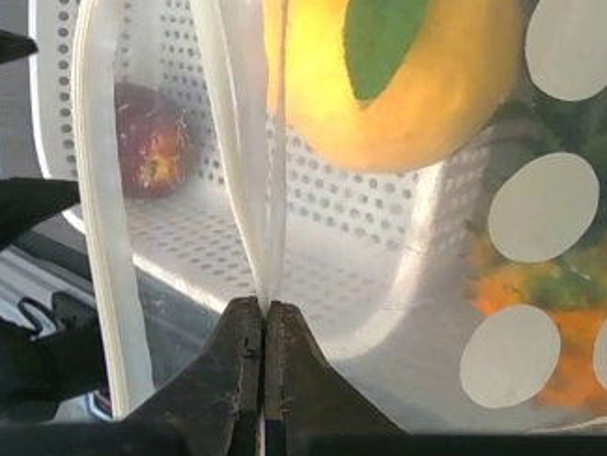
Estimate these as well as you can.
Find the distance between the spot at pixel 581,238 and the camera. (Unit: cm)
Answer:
21.0 centimeters, roughly.
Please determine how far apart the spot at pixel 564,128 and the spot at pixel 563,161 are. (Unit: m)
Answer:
Looks like 0.009 meters.
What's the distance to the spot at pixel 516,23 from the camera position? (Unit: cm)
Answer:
Depth: 18.2 centimeters.
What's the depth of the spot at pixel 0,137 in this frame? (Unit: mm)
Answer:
I'd estimate 787 millimeters.
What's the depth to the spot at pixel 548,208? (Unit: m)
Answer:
The spot at pixel 548,208 sits about 0.204 meters away.
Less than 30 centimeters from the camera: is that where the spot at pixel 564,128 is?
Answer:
Yes.
